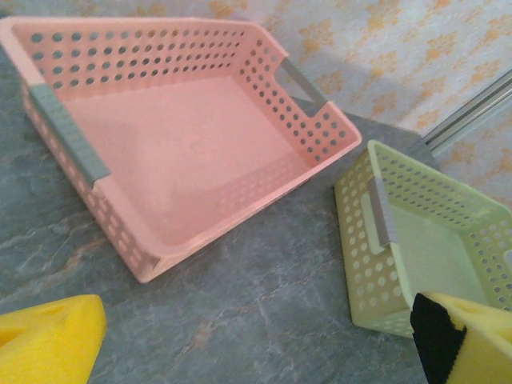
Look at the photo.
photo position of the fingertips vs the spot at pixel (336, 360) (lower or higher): Higher.
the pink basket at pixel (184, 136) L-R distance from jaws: 0.080 meters left.
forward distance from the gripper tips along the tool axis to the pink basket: 0.270 meters.
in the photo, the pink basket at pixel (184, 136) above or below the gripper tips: Above.
